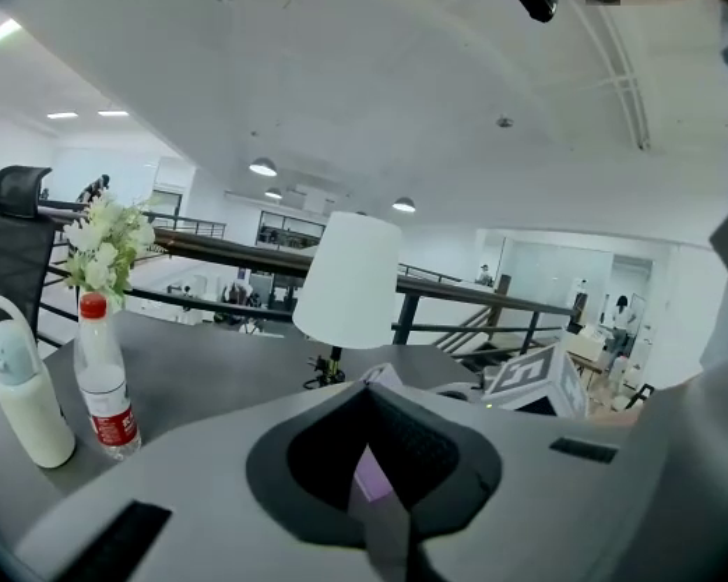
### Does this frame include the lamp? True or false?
true

